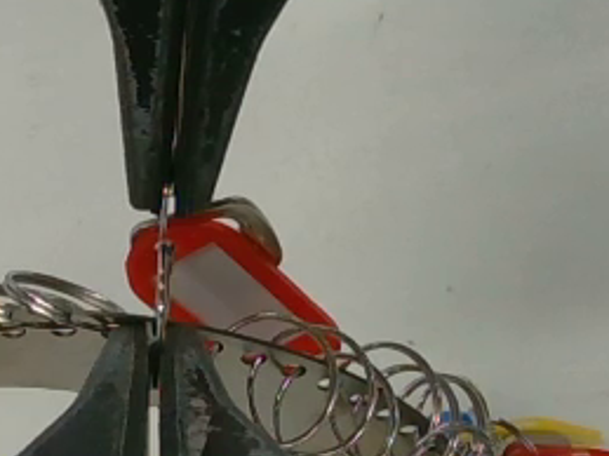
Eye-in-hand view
Pixel (102, 403) closer than 0.05 m to the lens?
Options: Yes | No
No
Of the two, pixel (330, 205) and pixel (57, 186), which is closest to the camera?
Options: pixel (57, 186) | pixel (330, 205)
pixel (330, 205)
Quick one: depth of pixel (358, 337)?
Options: 0.149 m | 1.272 m | 0.304 m | 0.622 m
0.304 m
Pixel (330, 205) from pixel (252, 269), distance?
Options: 0.196 m | 0.136 m | 0.094 m | 0.284 m
0.196 m
What's the depth to pixel (233, 309)?
Options: 0.153 m | 0.234 m
0.153 m
Between pixel (57, 186) and pixel (102, 403), how far is it?
Options: 0.145 m | 0.234 m | 0.378 m | 0.610 m
0.378 m
Depth of pixel (252, 269) from the viewer?
Options: 0.151 m | 0.079 m | 0.022 m | 0.042 m
0.151 m
